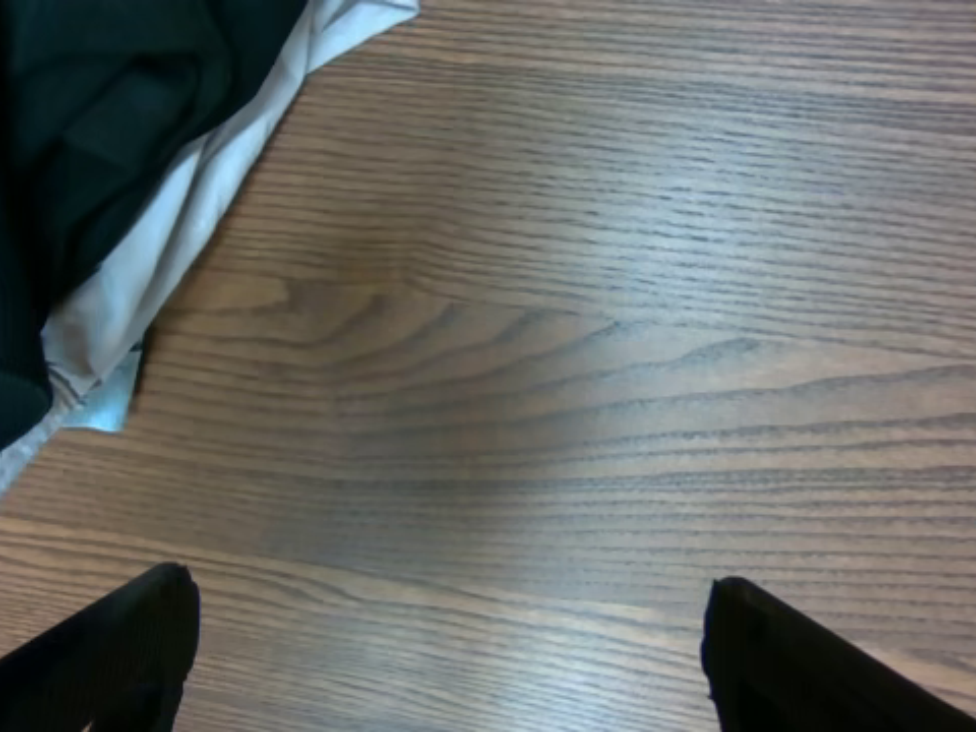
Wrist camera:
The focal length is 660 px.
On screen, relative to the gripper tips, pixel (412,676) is lower.
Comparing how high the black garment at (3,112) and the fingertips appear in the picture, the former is higher.
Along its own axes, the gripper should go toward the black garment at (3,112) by 10.6 cm to the left and 5.8 cm up.
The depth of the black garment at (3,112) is 15.3 cm.
